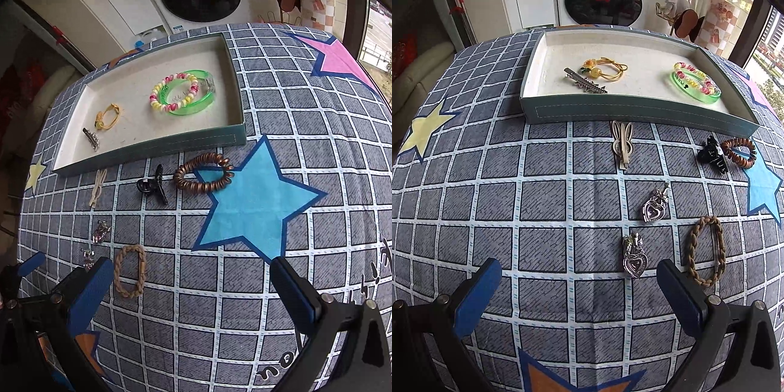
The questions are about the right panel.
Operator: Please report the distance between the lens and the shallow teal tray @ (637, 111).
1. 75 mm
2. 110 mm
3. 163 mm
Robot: 3
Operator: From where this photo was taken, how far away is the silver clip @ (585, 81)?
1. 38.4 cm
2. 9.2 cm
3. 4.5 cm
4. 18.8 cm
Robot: 4
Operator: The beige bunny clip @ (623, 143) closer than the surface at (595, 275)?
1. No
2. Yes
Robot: 1
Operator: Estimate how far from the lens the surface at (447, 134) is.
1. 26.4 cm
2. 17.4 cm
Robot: 2
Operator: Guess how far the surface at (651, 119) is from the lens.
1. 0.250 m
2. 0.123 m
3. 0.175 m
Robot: 3
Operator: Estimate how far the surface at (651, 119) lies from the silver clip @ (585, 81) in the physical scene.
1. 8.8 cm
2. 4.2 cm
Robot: 1
